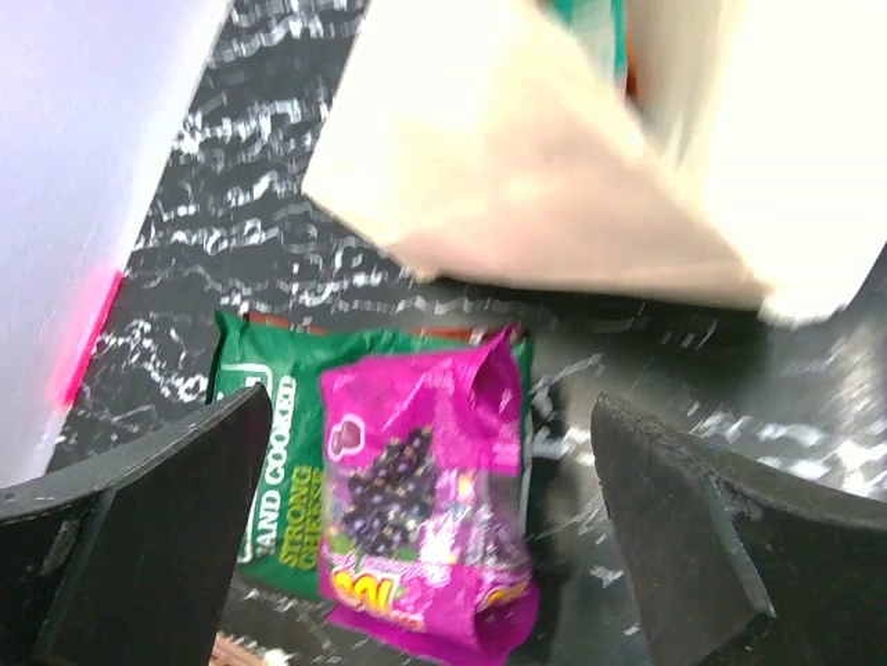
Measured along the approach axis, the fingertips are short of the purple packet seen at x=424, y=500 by 43 millimeters.
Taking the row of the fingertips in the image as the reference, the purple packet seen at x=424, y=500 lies below it.
